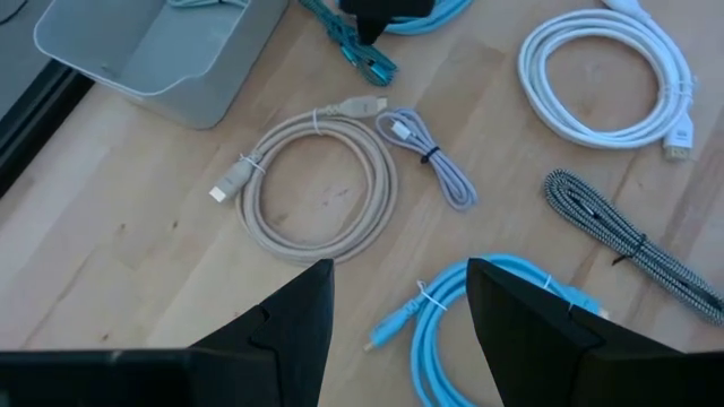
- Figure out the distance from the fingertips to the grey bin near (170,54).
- Approximately 0.382 metres.
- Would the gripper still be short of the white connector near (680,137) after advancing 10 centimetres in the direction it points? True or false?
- true
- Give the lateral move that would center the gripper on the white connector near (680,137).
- Looks like 0.258 metres to the right.
